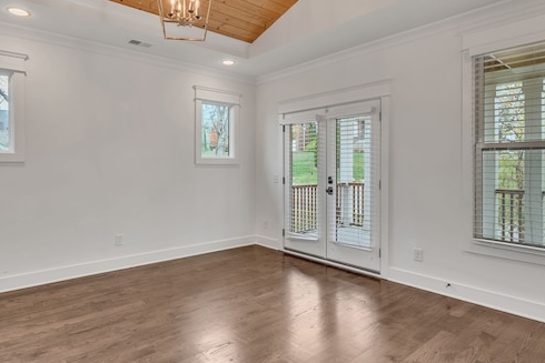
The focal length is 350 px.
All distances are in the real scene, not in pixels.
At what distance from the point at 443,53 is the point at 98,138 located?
390 cm

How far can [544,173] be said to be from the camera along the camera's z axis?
10.1 ft

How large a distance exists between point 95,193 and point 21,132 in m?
1.01

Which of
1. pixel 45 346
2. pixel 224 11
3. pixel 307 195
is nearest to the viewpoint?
pixel 45 346

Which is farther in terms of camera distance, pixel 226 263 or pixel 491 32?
pixel 226 263

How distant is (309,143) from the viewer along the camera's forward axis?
4879mm

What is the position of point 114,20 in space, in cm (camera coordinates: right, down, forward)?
(-166, -168, 345)

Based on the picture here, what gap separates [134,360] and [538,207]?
3410 millimetres

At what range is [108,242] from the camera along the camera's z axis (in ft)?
13.6

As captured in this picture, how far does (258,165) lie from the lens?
5.68 m

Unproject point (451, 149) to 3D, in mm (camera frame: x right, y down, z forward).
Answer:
(1745, -324, 3567)

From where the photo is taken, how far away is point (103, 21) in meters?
3.39

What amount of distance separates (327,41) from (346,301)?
2.85m

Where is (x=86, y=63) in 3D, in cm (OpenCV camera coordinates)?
(-220, -139, 389)

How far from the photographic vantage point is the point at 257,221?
575cm

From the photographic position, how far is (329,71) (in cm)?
460

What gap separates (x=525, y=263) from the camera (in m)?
3.20

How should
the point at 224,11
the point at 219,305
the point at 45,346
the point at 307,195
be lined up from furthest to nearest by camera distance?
1. the point at 307,195
2. the point at 224,11
3. the point at 219,305
4. the point at 45,346

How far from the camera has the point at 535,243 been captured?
316 cm

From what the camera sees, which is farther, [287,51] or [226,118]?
[226,118]

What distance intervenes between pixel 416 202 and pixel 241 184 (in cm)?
265

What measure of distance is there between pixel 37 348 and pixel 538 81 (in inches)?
176

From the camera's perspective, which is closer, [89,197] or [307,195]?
[89,197]
